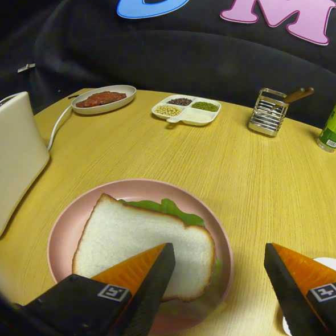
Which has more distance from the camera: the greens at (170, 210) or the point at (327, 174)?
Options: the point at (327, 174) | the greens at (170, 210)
the point at (327, 174)
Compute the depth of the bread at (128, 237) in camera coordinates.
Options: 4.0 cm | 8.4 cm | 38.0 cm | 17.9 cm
17.9 cm
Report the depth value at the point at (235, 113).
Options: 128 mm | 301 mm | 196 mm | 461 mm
461 mm
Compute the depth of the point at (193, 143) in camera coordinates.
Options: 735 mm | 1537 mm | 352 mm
352 mm
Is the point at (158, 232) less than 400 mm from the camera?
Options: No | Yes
Yes
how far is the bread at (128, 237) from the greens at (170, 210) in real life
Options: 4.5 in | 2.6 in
2.6 in
